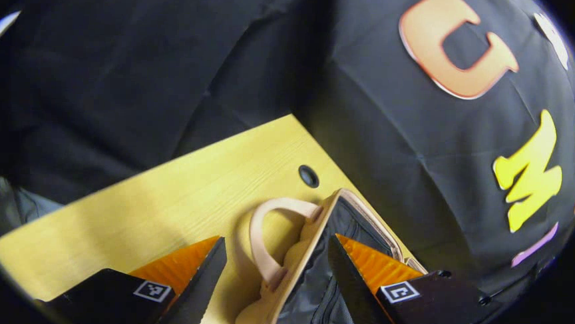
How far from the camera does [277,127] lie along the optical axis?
15.23 inches

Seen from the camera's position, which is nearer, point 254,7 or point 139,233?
point 139,233

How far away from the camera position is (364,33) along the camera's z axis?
331 mm

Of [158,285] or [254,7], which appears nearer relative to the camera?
[158,285]

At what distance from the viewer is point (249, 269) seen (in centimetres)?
19.0

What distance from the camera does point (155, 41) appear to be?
0.259m

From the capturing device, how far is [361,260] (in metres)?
0.104

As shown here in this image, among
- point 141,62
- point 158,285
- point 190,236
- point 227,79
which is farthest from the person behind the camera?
point 227,79

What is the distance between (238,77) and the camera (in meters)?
0.451

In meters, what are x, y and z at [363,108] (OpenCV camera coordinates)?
(0.153, -0.121, 0.393)

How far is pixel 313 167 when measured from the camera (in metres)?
0.389

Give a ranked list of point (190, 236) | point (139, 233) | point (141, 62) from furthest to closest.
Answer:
point (141, 62), point (190, 236), point (139, 233)

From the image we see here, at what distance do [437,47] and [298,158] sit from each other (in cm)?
39.2

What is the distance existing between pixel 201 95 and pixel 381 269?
487 mm

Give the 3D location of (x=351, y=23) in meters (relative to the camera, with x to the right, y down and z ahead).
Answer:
(0.134, -0.319, 0.328)

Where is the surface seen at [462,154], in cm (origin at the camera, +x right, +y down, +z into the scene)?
(37.2, -1.1, 33.5)

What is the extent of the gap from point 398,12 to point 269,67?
32.9cm

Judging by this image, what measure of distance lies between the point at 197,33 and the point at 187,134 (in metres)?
0.320

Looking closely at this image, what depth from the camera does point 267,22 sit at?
0.349m

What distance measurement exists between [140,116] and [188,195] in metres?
0.344

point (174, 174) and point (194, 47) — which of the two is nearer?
point (174, 174)

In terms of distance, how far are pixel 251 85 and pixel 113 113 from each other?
33.8cm

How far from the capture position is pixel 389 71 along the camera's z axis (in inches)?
13.60
